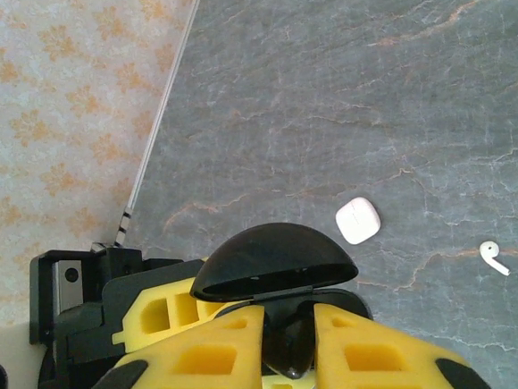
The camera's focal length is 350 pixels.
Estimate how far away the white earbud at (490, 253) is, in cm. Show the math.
True span ≈ 3.0 cm
Endpoints: (485, 241), (499, 272)
Span in pixels = √((499 − 485)² + (272 − 241)²) = 34 px
Distance from the camera = focal length × true span / span in pixels = 350 × 3.0 / 34 = 30.9 cm
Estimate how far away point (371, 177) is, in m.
0.401
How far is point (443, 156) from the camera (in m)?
0.364
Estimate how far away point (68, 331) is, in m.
0.121
